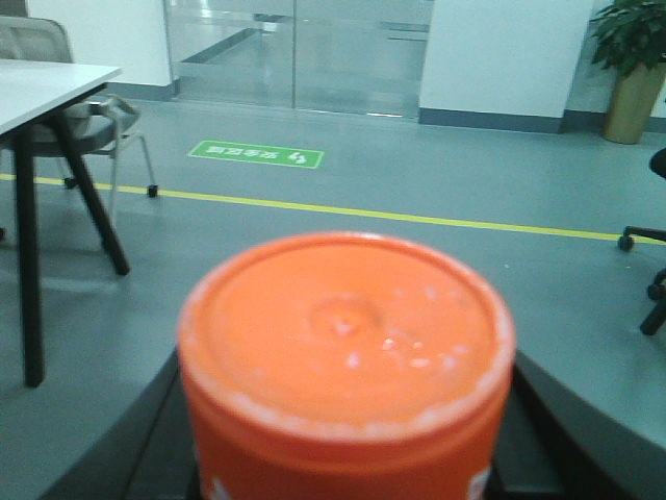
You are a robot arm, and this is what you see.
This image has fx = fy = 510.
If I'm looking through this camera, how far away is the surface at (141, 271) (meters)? 1.91 meters
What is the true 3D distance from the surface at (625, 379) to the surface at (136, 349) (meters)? 1.47 meters
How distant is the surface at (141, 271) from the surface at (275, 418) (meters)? 1.97 meters
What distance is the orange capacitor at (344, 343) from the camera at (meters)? 0.08 meters
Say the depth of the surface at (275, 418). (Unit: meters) 0.07 meters
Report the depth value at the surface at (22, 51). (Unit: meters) 1.87 meters
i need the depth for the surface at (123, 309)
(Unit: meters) 1.74 meters
